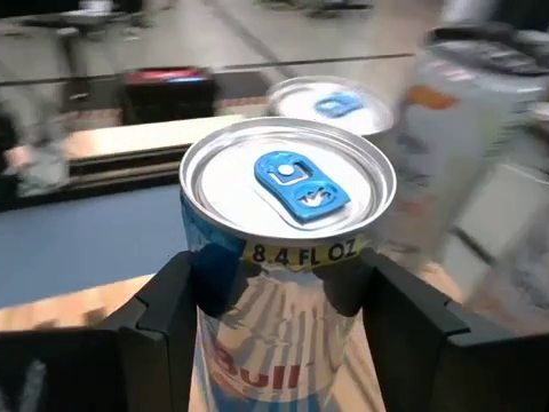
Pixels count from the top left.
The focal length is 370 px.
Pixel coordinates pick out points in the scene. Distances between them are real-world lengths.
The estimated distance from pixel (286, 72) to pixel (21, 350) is 3.1 m.
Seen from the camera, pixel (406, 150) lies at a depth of 0.2 m.
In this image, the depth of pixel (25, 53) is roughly 2.6 m.
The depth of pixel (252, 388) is 0.1 m.
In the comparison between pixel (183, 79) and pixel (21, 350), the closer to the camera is pixel (21, 350).
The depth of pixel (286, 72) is 3.0 m.
